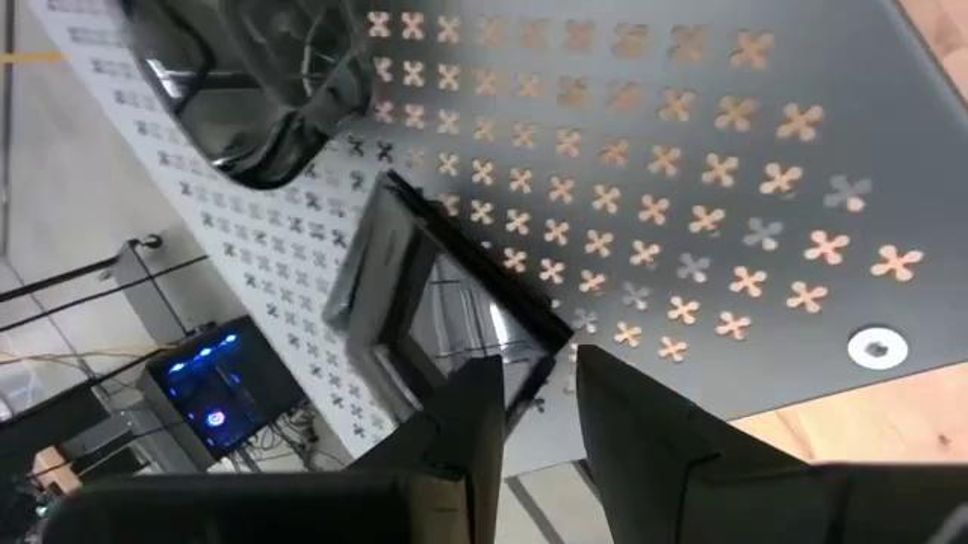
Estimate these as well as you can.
the wavy-rimmed plate @ column 257, row 106 relative to gripper: 7 cm to the left, 5 cm up and 3 cm forward.
distance, fingertips to the square black plate @ column 431, row 309: 5 cm.
